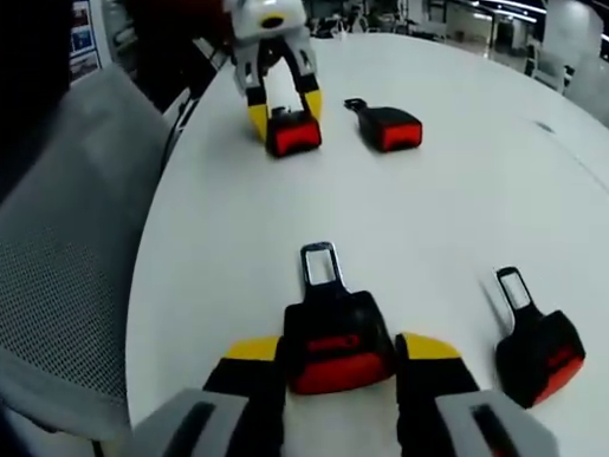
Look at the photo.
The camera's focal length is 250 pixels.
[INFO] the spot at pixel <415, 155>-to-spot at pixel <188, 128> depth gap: 15 cm
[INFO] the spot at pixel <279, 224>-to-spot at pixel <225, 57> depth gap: 81 cm
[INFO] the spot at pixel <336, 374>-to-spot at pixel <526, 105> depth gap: 23 cm
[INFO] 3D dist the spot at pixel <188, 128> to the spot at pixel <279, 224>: 31 cm
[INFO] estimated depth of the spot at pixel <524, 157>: 20 cm
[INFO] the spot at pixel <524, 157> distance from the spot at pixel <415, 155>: 15 cm
